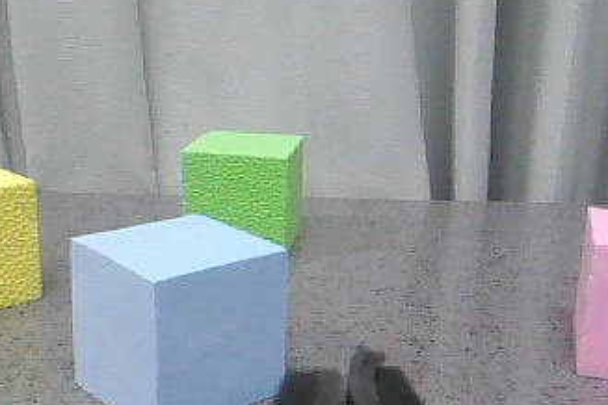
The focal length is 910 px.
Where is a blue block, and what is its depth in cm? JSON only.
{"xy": [181, 300], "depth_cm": 31.8}
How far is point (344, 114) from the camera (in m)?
0.642
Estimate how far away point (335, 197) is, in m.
0.658
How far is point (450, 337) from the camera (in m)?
0.423
